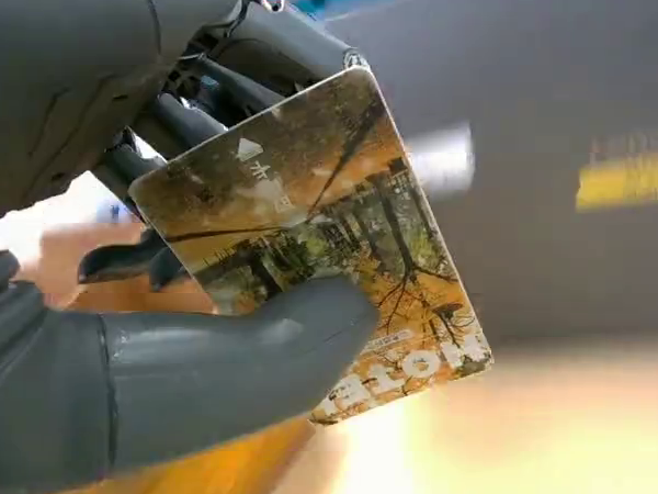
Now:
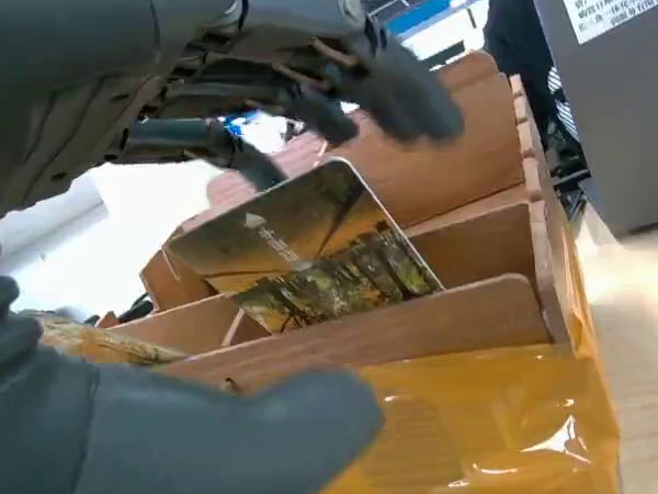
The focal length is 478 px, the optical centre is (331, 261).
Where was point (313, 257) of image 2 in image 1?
moved
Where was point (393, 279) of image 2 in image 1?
moved
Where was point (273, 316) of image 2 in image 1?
moved
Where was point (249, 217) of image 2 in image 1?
moved
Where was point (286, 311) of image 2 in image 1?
moved
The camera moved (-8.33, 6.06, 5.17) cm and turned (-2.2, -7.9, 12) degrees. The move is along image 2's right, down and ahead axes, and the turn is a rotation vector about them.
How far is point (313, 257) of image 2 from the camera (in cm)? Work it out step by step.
In image 1: it moved, so can't triangulate
Estimated depth ≈ 11.7 cm
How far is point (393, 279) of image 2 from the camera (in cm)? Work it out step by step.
In image 1: it moved, so can't triangulate
Estimated depth ≈ 12.0 cm
